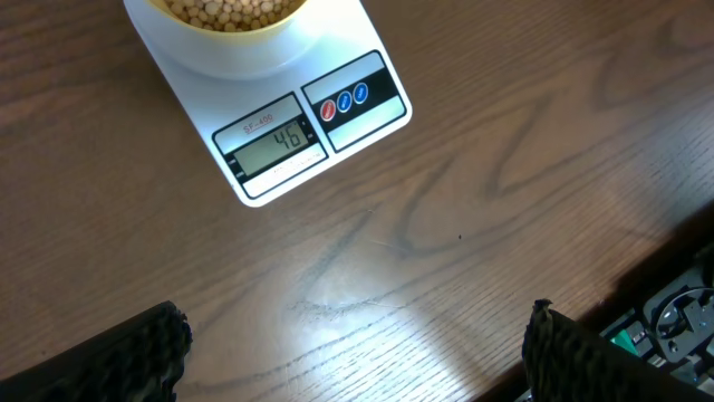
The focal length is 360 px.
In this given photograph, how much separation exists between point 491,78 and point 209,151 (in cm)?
24.7

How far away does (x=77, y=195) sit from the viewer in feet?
0.853

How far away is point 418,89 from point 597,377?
27.0 cm

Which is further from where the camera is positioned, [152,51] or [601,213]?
[601,213]

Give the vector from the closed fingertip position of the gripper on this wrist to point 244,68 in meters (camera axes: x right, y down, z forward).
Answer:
(-0.076, -0.122, 0.146)

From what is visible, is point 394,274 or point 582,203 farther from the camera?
point 582,203

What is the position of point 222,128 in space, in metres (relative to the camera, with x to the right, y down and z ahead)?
(-0.098, -0.052, 0.259)

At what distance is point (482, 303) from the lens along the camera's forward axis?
12.74 inches

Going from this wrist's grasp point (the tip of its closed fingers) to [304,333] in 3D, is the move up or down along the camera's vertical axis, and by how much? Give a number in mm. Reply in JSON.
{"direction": "down", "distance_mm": 74}

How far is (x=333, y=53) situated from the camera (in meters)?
0.270

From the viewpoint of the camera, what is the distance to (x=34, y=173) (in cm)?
25.4

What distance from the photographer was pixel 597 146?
0.344 metres

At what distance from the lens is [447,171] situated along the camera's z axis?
315mm

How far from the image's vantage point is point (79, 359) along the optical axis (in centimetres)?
6.4

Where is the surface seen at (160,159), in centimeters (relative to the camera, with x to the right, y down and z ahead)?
(-15.0, -3.2, 27.0)

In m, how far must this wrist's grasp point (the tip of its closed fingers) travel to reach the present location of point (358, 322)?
0.218

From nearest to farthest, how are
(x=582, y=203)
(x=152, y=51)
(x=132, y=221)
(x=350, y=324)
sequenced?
(x=152, y=51), (x=132, y=221), (x=350, y=324), (x=582, y=203)

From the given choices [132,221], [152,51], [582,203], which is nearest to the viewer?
[152,51]

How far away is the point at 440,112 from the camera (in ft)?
1.024

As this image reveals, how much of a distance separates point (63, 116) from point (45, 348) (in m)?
0.167

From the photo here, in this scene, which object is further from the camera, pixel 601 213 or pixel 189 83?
pixel 601 213

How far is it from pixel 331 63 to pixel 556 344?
0.240 m

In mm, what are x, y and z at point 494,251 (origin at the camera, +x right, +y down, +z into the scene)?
(121, 45, 325)

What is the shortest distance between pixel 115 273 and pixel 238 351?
0.109 meters

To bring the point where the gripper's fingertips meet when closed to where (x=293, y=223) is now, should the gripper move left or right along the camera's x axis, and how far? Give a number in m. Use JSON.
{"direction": "left", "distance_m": 0.052}

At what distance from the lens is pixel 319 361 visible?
0.297 metres

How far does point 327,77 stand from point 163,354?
8.89 inches
